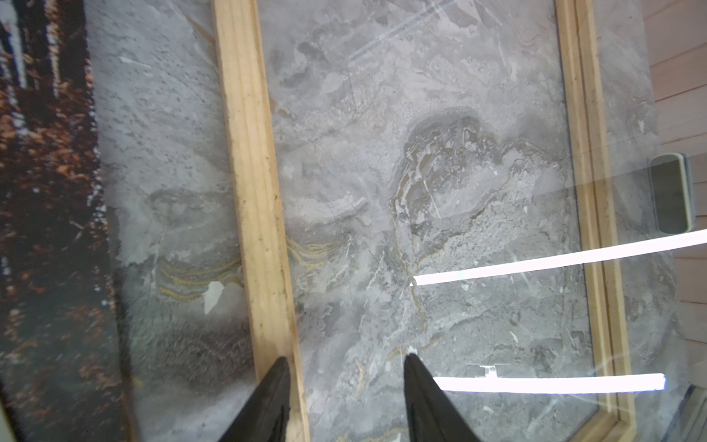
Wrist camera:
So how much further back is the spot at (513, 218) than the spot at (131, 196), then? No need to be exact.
The spot at (513, 218) is farther by 0.11 m.

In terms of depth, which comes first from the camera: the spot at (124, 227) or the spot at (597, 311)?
Closer: the spot at (124, 227)

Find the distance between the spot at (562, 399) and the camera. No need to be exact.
Looks like 0.22 m.

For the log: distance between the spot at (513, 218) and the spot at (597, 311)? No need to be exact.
It comes to 0.15 m.

